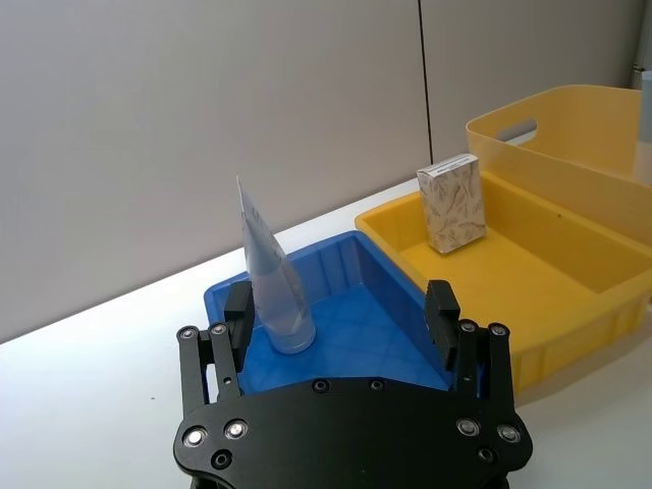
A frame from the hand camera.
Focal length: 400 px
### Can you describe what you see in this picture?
A black two-fingered gripper is over a white table with a blue bin holding a pale tube standing on its cap, a yellow bin holding a small patterned box, and a lighter orange-yellow container behind them.

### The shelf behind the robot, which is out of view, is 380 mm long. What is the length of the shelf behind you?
The shelf behind me is 380 mm long.

### How far from the camera would you say point x=233, y=73 is? Answer in a sentence.
The camera is 50.2 centimetres from point x=233, y=73.

### Estimate how far the pale blue-and-white tube located at x=274, y=291 lies from point x=69, y=433 in the physical scene. Tell me briefly.
About 25.4 centimetres, straight-line.

### does point x=549, y=188 sit closer to the lens than point x=380, y=403 does
Nope.

### Which is more close to camera, point x=441, y=85 or the pale blue-and-white tube located at x=274, y=291? Reply in plain English.
The pale blue-and-white tube located at x=274, y=291, by the look of it.

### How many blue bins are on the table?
There is one blue bin.

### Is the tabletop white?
Yes, the tabletop is white.

